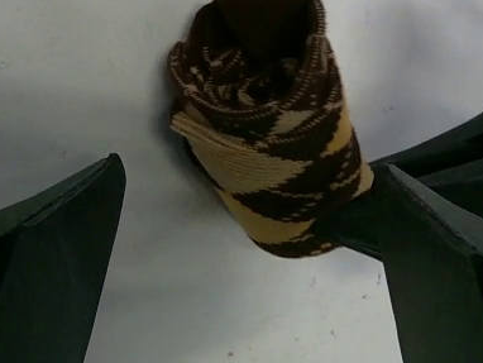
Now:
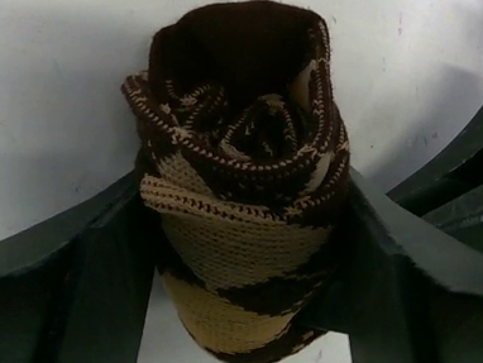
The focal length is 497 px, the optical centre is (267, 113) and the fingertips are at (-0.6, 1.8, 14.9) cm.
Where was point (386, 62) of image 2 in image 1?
[359, 46]
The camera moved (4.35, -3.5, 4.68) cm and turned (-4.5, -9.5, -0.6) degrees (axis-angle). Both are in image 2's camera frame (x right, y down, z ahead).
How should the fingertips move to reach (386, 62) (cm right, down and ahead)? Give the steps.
Same point in image 1: (359, 46)
Lens distortion: small
With the camera's turn undone = (359, 46) rotated by (4.5, 9.5, 0.6) degrees = (451, 3)
Parallax in x = 451 - 386 = 65 px
Pixels from centre = 451 - 267 = 184 px
Depth = (focal length · move right - pixels from centre · move ahead) / parallax = (497 · 4.35 - 184 · 4.68) / 65 = (2161.95 - 861.12) / 65 = 1300.83 / 65 = 20.0 cm
Right of the camera = (x - centre x) · depth / focal length = (386 - 267) · 20.0 / 497 = 4.8 cm
Down from the camera = (y - centre y) · depth / focal length = (62 - 113) · 20.0 / 497 = -2.1 cm
Offset = (right, down, depth) - fingertips = (4.8, -2.1, 20.0) - (-0.6, 1.8, 14.9) = (5.4, -3.9, 5.1) cm
If I closed now, would that point be between the fingertips? no
